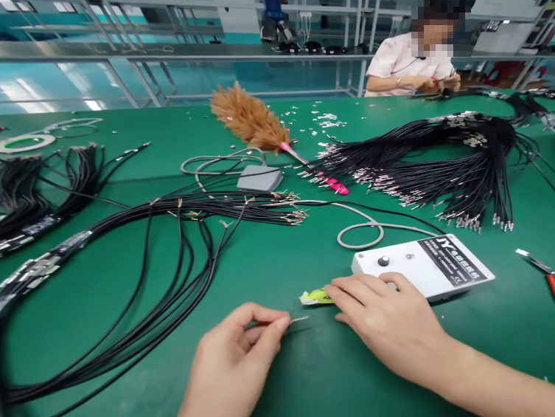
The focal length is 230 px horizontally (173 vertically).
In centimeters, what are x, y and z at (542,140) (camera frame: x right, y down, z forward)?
(82.1, -27.7, 53.3)

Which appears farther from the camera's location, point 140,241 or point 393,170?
point 393,170

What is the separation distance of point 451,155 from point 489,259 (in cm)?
40.6

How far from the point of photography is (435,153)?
55.3cm

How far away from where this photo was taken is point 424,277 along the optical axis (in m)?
0.26

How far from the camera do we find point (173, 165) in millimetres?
617

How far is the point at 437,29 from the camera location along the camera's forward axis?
89.7 centimetres

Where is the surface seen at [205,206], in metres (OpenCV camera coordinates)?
(-0.125, -0.008, 0.471)

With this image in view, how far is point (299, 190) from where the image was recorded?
491 mm

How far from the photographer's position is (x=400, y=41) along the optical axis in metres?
0.87

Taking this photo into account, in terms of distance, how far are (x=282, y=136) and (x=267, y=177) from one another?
0.662 feet

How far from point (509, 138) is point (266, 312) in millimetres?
695

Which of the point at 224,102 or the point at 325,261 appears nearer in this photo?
the point at 325,261

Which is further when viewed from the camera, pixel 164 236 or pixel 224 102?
pixel 224 102

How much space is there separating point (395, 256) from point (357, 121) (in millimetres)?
688

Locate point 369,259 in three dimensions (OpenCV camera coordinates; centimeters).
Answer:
(12.1, 8.9, 29.2)

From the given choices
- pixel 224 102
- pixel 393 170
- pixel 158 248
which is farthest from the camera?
pixel 224 102

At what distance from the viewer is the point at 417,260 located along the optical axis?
0.920ft

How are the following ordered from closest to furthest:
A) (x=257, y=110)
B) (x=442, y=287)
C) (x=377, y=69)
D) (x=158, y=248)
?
(x=442, y=287) < (x=158, y=248) < (x=257, y=110) < (x=377, y=69)

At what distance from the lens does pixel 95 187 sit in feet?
1.93

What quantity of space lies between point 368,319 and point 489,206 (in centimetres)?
39.3

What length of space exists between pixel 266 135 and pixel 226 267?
0.43 metres

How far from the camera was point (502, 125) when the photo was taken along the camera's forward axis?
1.516ft
